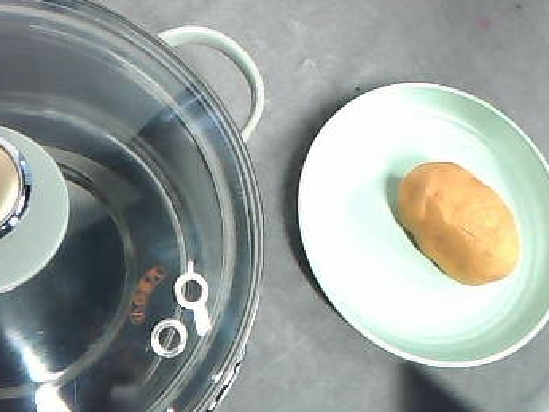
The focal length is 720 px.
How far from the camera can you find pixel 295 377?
18.44 inches

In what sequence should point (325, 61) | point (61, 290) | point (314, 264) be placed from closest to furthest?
point (61, 290) → point (314, 264) → point (325, 61)

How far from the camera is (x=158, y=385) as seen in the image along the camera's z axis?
0.322m

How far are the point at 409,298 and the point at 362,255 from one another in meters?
0.045

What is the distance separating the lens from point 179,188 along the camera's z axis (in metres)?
0.412

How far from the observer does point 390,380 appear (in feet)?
1.584

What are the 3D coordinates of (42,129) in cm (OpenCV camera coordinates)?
(-13.5, -4.4, 42.3)

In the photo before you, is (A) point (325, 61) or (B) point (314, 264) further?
(A) point (325, 61)

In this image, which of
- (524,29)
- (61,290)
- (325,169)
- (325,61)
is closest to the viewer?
(61,290)

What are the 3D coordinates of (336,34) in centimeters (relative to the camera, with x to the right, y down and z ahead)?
(4.7, -13.1, 55.3)

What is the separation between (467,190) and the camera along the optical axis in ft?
1.568

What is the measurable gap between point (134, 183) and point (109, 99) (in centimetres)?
5.7

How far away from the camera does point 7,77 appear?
39.1cm

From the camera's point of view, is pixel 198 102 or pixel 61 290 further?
pixel 61 290

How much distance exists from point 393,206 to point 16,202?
1.027ft

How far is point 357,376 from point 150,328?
14.9 centimetres

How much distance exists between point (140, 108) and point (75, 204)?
3.20 inches

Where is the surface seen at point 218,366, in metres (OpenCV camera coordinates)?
(-0.025, 0.072, 0.321)

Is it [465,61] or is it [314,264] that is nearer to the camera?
[314,264]

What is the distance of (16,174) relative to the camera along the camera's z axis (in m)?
0.267

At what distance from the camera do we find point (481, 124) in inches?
21.67

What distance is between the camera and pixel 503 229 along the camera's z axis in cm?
47.4

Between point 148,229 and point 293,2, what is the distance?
22.8 centimetres
